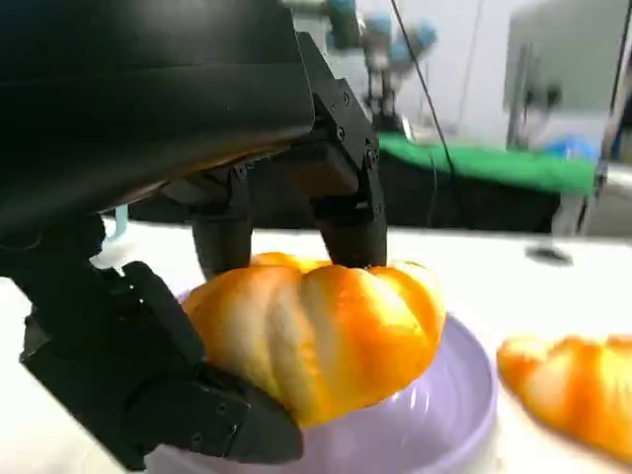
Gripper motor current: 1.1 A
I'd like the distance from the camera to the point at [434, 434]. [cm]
18.7 cm
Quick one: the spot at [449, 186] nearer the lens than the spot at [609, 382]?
no
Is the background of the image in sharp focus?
No, the background is noticeably blurred.
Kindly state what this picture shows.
The picture shows a black robotic gripper grasping an item resembling a bread roll above a purple plate.
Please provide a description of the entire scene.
A black robotic gripper is holding a golden-brown, bread-like item over a light purple plate on a white surface. A similar item rests on the surface to the right. In the blurred background, a green covering and assorted equipment are visible.
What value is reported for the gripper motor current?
The reported gripper motor current is 1.1 A.
